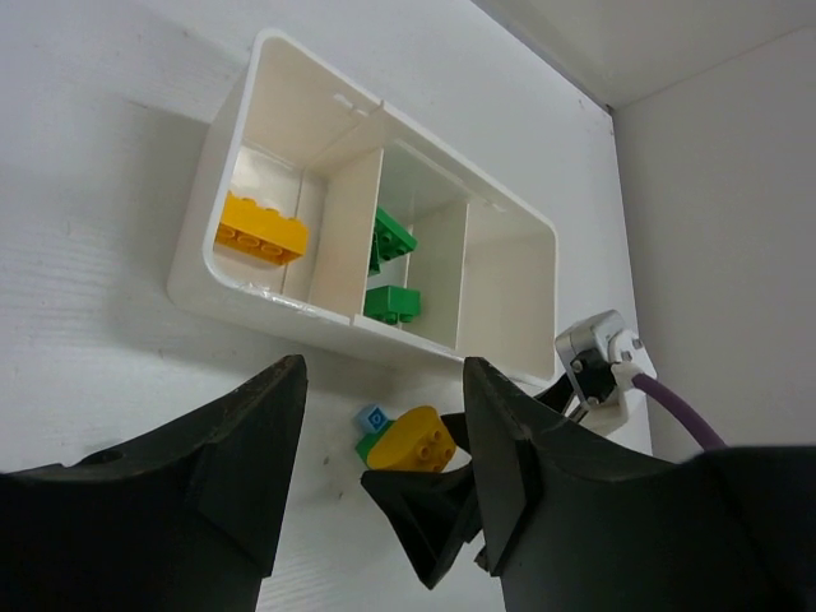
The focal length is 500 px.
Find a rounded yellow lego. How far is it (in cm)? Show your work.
Pixel: (417, 445)
Endpoints: (380, 438), (451, 438)
Size in the image = 451 - 380 = 71 px
Physical size ≈ 5.0 cm
Depth = focal length * physical size / size in the image = 500 * 5.0 / 71 = 35.2 cm
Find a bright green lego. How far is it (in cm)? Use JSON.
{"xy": [392, 305], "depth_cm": 35.6}
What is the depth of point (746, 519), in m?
0.03
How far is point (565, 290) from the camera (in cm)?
61.2
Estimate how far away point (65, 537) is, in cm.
5.0
